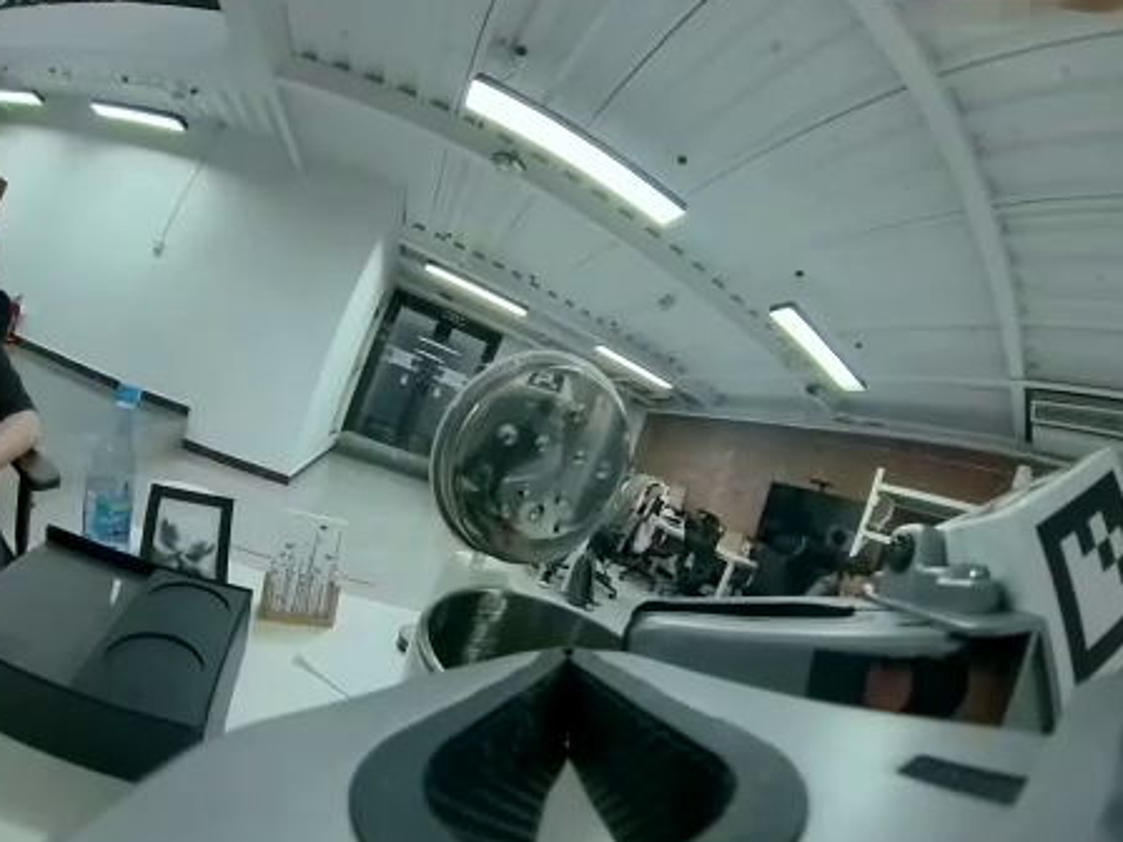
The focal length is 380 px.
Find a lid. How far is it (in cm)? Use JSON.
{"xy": [532, 442], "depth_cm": 20.2}
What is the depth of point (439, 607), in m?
0.184
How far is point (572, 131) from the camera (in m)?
1.344
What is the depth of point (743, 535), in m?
4.110
